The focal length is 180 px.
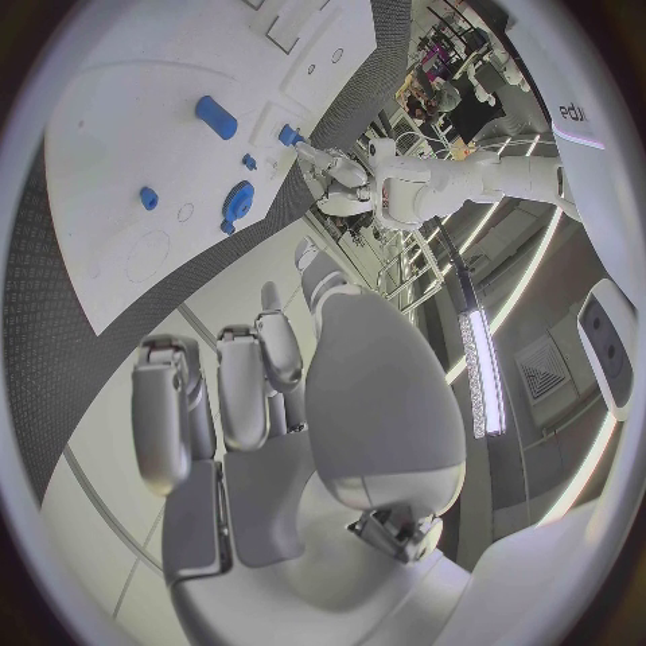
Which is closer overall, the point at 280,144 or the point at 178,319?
the point at 280,144

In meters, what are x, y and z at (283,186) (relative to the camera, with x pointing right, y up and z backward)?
(-0.080, 0.265, -0.388)

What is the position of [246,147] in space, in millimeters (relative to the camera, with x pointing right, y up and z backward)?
(-94, 190, -191)

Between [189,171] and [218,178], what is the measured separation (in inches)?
2.25

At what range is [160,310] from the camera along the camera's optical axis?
0.261m

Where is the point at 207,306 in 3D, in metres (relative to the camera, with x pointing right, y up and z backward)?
(-0.638, 0.082, -0.959)

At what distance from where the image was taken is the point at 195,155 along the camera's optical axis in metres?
0.131

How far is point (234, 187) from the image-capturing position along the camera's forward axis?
0.768ft

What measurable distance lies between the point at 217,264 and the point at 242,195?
17.5 centimetres

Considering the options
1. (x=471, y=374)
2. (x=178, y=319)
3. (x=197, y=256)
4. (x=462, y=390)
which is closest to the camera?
(x=197, y=256)

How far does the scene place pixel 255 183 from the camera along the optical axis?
27.7cm

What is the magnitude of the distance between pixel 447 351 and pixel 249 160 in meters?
3.013

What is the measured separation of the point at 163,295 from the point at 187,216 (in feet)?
0.435

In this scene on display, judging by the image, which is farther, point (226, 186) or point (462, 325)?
point (462, 325)

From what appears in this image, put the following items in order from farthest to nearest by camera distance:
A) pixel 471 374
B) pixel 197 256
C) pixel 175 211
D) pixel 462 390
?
pixel 462 390 → pixel 471 374 → pixel 197 256 → pixel 175 211

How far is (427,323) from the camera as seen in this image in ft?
9.134

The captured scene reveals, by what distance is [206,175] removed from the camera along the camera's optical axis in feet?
0.549

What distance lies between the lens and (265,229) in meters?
0.510

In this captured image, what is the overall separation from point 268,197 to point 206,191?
0.204m

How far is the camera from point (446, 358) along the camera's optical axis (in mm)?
2301

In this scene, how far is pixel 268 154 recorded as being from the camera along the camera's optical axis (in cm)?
24.1

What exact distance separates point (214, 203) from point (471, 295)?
2.697 feet

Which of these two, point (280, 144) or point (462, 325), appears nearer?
point (280, 144)
